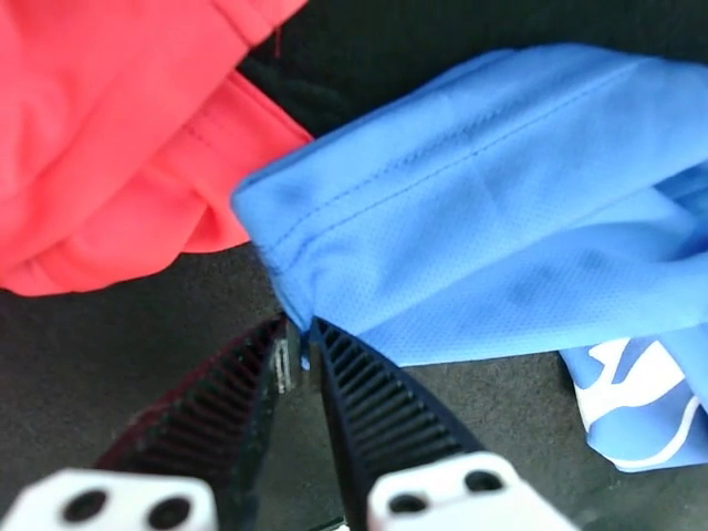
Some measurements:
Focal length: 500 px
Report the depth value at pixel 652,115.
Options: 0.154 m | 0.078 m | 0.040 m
0.154 m
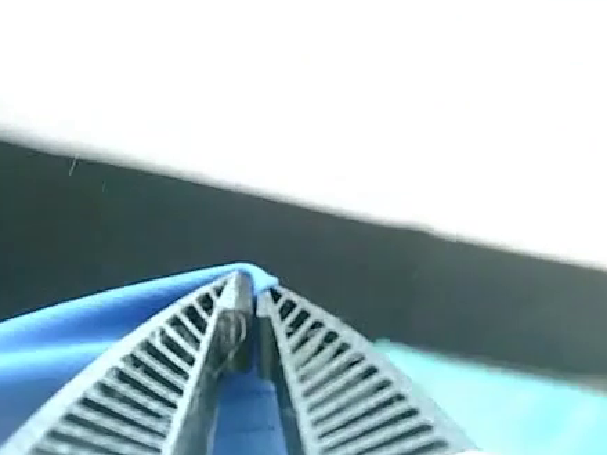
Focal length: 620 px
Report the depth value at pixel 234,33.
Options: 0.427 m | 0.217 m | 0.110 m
0.427 m
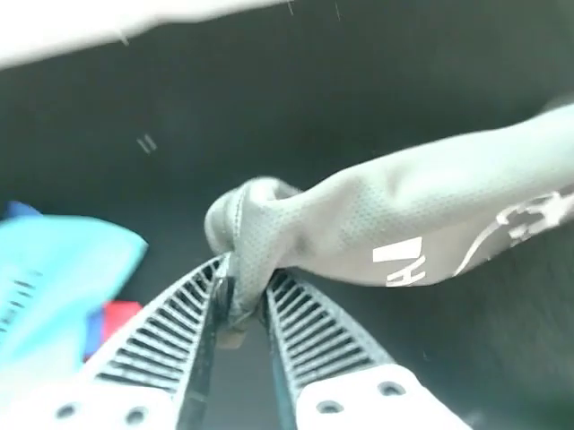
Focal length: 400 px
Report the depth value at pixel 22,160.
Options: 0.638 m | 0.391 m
0.391 m
